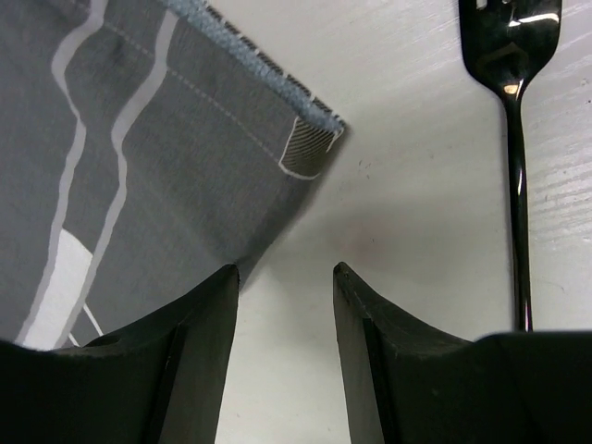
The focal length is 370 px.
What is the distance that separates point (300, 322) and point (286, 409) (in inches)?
3.02

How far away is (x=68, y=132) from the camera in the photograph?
0.576ft

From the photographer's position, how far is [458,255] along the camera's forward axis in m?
0.14

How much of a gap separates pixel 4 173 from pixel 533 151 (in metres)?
0.27

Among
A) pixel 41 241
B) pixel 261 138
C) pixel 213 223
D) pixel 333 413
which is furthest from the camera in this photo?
pixel 41 241

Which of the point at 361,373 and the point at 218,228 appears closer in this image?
the point at 361,373

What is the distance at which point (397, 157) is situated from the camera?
0.13 meters

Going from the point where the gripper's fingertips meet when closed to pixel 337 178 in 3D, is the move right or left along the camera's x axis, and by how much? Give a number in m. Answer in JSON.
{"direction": "right", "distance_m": 0.020}

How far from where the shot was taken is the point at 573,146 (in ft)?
0.35

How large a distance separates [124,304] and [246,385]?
93 millimetres

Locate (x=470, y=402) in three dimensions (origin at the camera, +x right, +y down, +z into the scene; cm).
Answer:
(1.9, 2.0, 4.0)

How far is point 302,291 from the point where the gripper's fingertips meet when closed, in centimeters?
2.4

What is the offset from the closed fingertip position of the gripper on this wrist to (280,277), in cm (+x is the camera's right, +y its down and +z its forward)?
(-0.3, 0.6, 2.1)

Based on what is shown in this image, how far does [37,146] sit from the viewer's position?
0.620 ft

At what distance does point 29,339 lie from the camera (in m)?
0.32

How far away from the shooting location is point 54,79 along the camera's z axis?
0.16m

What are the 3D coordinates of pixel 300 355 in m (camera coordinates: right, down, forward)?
(0.001, 0.069, 0.192)

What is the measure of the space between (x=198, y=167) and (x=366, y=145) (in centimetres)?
7.2

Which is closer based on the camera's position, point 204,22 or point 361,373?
point 361,373

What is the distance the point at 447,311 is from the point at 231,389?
152 mm

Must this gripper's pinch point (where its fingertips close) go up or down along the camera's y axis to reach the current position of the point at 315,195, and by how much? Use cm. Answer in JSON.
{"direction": "up", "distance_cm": 3.1}

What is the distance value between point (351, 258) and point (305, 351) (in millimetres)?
67

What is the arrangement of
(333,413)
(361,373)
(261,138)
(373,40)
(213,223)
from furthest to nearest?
1. (333,413)
2. (213,223)
3. (261,138)
4. (373,40)
5. (361,373)

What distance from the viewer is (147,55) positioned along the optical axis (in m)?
0.14

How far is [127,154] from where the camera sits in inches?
6.59

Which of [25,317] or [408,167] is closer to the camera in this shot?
[408,167]

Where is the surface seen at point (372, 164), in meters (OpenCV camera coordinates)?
(0.027, -0.022, 0.132)
